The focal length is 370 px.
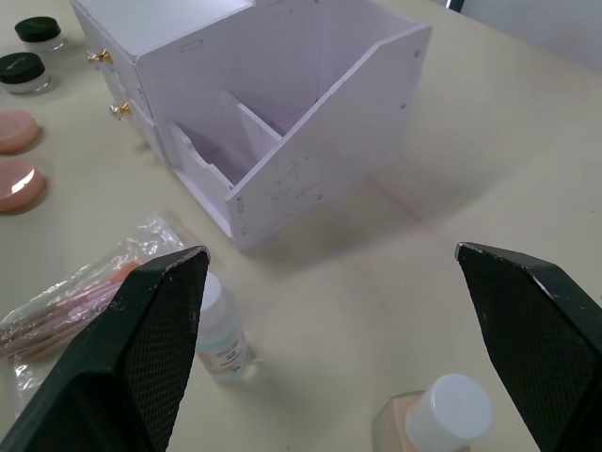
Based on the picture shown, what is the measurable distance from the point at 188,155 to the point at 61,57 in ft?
1.115

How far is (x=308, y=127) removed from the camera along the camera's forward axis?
254 mm

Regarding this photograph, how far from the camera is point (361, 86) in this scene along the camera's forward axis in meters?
0.260

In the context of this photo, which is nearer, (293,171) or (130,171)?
(293,171)

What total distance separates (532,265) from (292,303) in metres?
0.216

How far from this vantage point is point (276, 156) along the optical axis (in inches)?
9.93

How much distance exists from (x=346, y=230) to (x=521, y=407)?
0.248m

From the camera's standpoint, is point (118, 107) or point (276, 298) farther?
point (118, 107)

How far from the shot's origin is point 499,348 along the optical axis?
8.1 centimetres

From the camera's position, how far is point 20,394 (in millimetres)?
235

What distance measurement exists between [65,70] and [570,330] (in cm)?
58.0

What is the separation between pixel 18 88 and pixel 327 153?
40.1cm

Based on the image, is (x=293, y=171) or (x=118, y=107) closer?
(x=293, y=171)

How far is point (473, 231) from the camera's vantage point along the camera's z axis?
0.321 meters

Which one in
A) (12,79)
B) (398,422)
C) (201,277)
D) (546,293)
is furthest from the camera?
(12,79)

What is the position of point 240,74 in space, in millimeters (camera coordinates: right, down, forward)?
(-55, -129, 323)

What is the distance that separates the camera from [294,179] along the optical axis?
0.933 ft

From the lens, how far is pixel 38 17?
0.501m

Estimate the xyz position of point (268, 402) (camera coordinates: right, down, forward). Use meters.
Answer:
(-0.022, 0.115, 0.234)

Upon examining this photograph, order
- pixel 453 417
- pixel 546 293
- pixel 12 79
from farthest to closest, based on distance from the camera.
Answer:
pixel 12 79, pixel 453 417, pixel 546 293

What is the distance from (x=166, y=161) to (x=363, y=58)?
0.203 metres

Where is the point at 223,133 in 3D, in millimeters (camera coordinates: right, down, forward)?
(-75, -84, 350)

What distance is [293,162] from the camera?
26.9 cm
